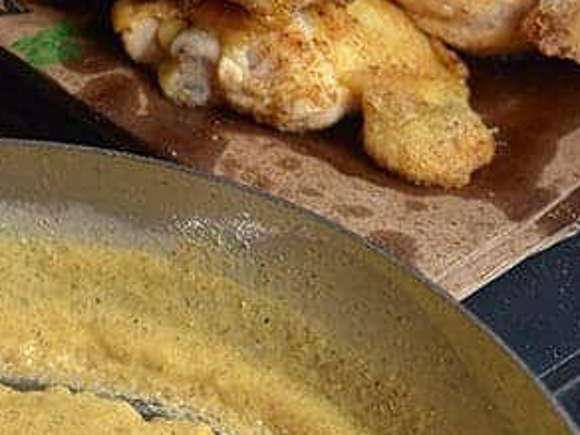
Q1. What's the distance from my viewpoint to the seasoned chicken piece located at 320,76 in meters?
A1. 0.796 m

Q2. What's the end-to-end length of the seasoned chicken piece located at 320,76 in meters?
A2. 0.134 m

